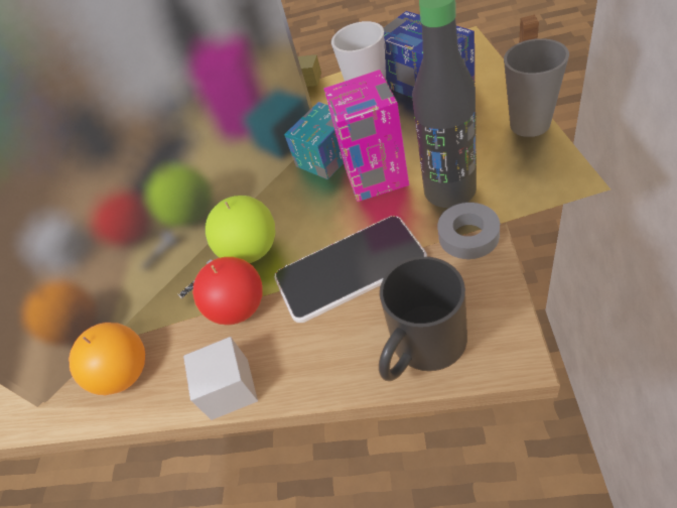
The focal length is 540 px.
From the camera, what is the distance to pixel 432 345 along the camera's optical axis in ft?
1.525

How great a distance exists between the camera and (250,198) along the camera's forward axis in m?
0.605

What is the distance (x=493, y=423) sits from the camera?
135.0cm

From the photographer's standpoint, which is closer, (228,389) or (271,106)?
(228,389)

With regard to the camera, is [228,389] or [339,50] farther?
[339,50]

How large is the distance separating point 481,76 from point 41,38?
552 mm

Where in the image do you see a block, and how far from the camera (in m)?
(220, 379), 0.486 m

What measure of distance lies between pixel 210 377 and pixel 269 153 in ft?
1.031

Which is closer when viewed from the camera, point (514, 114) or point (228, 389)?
point (228, 389)

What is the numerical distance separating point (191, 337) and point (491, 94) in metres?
0.495

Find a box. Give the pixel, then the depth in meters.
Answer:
(369, 134), 0.582 meters

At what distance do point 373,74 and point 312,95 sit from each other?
23.0 cm

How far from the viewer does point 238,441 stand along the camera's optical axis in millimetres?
1449

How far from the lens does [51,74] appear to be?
440 mm

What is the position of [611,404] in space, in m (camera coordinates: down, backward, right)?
(0.297, -1.092, 0.536)

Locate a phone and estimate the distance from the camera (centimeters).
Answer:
[346, 268], 58.6 centimeters

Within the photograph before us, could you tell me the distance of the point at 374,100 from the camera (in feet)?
1.865

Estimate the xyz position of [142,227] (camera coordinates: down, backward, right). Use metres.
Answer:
(-0.029, -0.576, -0.216)

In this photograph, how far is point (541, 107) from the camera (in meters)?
0.622

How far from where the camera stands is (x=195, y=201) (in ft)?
2.037
